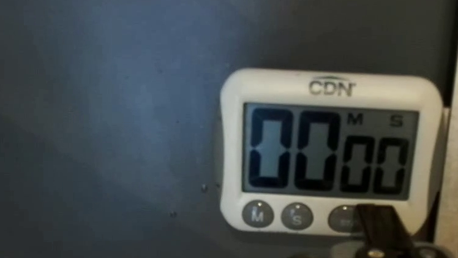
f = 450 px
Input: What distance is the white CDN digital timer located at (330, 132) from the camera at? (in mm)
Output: 162 millimetres
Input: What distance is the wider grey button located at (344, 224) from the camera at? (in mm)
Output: 171 millimetres
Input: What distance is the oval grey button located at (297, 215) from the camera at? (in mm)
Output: 170 millimetres
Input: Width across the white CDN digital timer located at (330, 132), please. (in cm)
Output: 7.6 centimetres
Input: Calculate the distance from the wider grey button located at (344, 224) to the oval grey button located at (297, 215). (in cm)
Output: 1.8 centimetres
